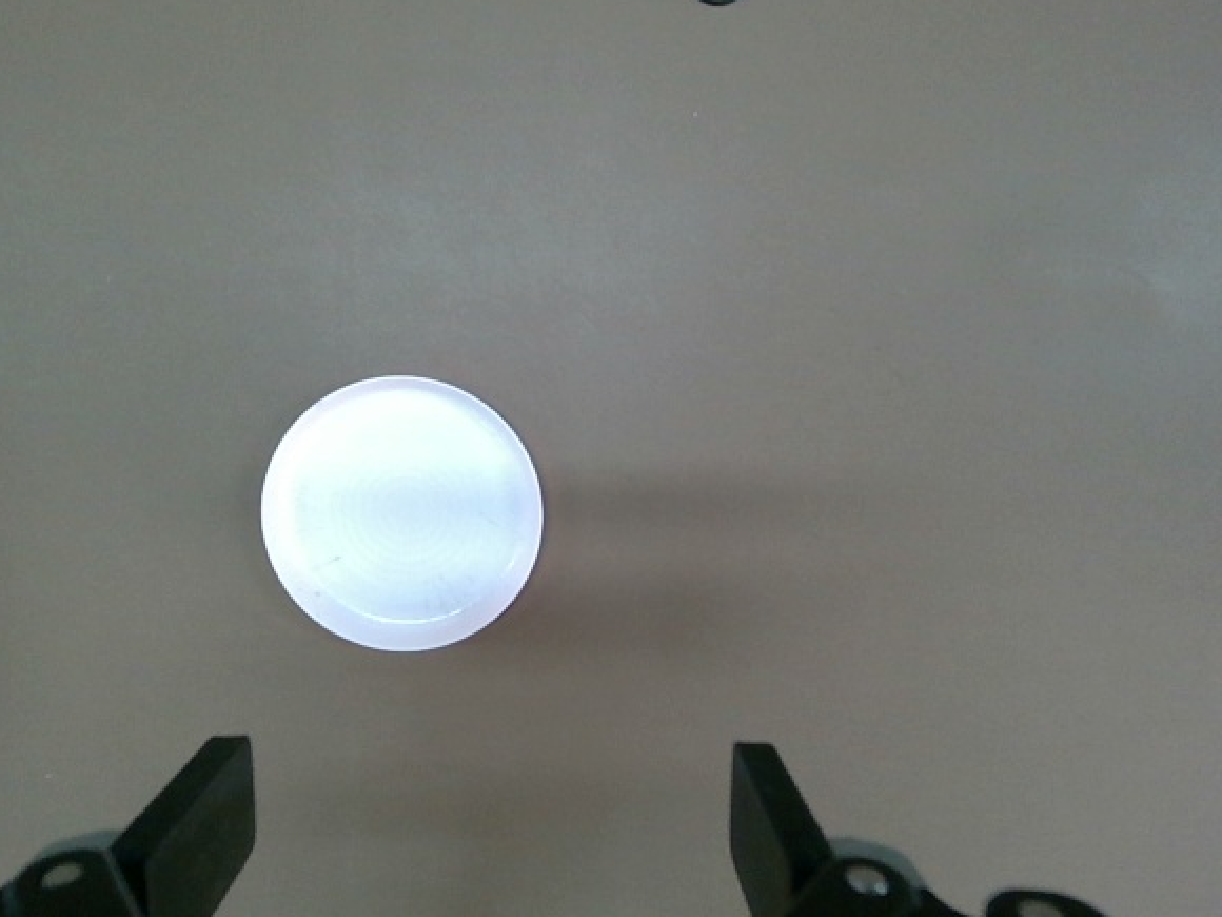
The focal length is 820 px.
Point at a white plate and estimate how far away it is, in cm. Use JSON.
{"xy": [403, 513], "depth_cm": 55.1}
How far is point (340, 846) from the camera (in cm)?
58.4
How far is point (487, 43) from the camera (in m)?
0.522
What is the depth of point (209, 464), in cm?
54.9
